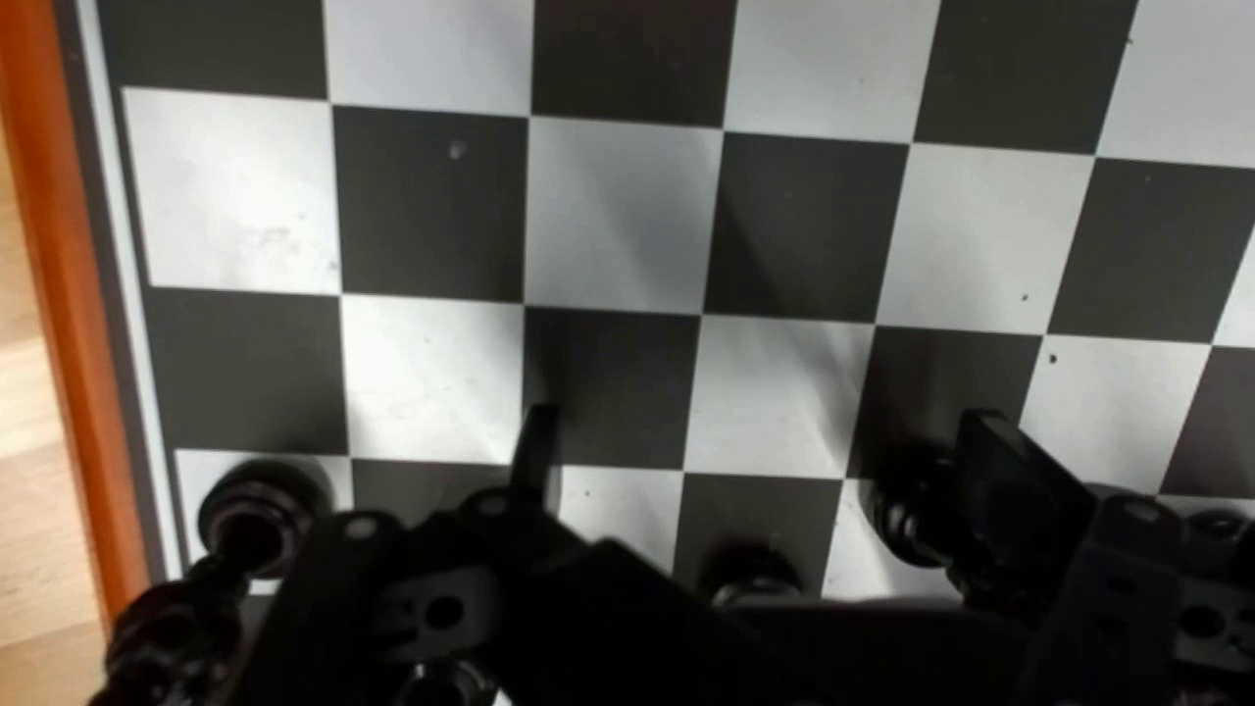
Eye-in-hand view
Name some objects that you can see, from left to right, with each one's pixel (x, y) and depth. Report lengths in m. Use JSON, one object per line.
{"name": "black chess piece", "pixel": [179, 639], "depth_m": 0.128}
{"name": "black chess piece", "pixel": [738, 573], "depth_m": 0.179}
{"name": "chessboard", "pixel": [749, 254], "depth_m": 0.159}

